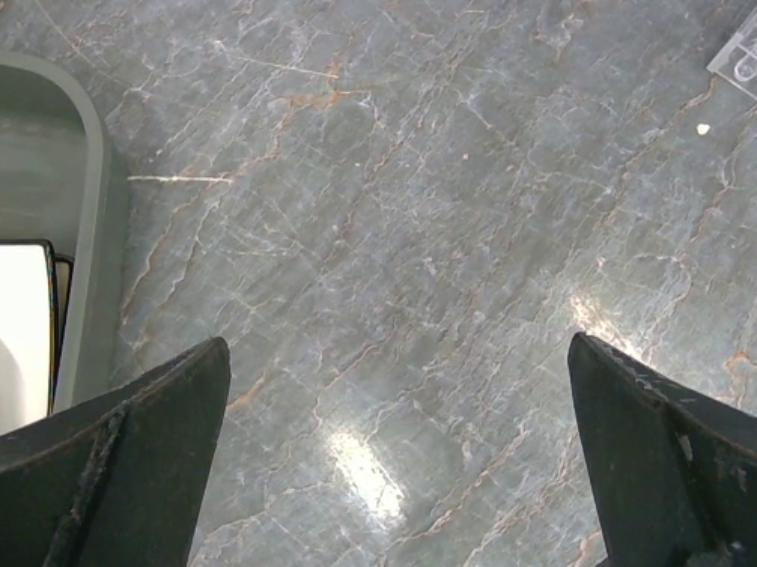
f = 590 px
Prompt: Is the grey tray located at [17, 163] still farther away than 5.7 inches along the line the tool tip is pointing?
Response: yes

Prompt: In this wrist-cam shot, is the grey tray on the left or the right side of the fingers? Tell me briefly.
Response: Going by the photo, left.

